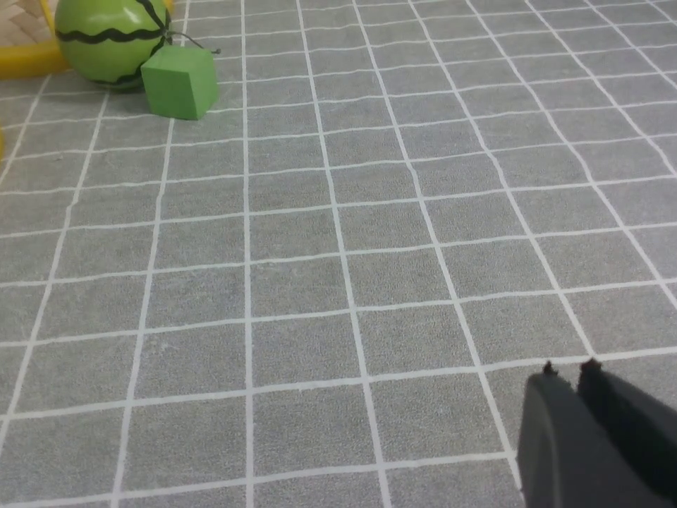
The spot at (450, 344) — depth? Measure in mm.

282

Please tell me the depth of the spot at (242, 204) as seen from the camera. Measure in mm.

360

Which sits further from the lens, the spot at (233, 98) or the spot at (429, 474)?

spot at (233, 98)

